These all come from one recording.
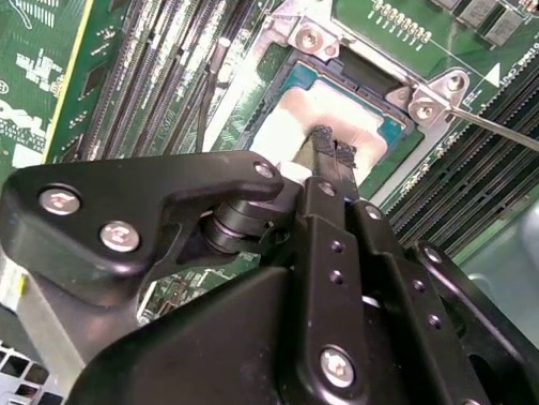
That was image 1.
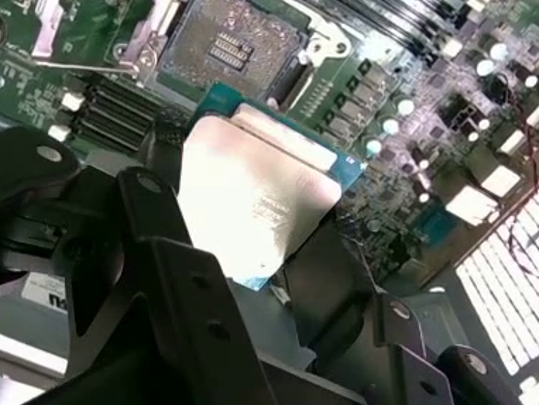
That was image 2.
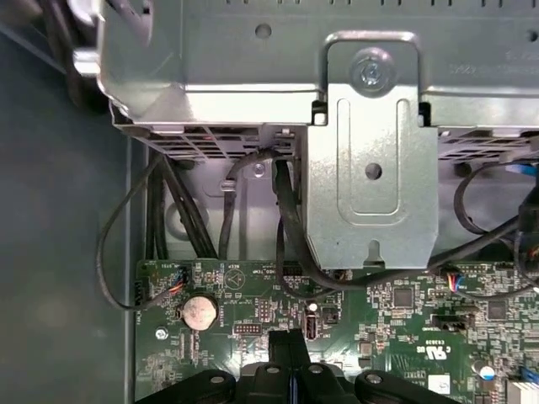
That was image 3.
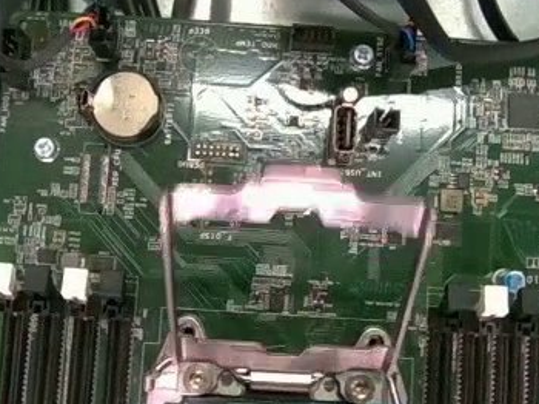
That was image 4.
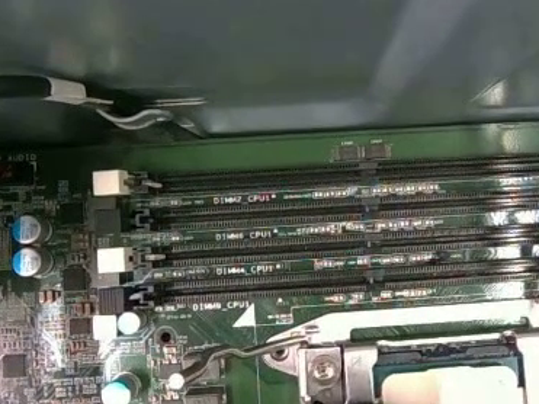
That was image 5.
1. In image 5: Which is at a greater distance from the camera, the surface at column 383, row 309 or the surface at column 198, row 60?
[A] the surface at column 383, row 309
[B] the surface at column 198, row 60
A
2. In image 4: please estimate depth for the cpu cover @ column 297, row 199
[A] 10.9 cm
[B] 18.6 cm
B
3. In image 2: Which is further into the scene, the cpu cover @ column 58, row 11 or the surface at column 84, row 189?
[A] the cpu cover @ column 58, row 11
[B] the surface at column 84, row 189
A
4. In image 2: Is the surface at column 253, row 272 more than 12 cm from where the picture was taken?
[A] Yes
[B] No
A
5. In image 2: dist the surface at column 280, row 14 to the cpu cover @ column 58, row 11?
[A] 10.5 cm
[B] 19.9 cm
A
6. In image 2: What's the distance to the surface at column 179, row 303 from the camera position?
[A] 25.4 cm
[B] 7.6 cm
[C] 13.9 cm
B
